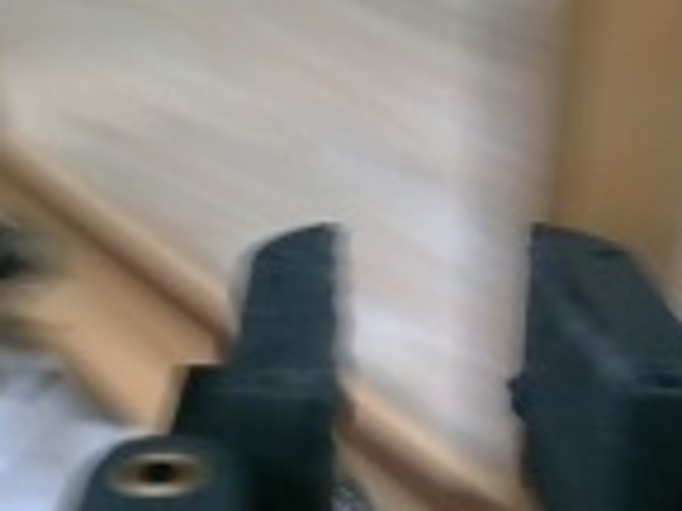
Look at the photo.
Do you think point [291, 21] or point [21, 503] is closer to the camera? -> Point [21, 503] is closest.
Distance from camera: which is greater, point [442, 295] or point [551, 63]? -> Looks like point [442, 295].
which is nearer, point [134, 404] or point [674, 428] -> point [674, 428]
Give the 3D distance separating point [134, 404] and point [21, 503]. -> Around 0.041 meters.
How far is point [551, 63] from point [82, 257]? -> Around 0.175 meters.
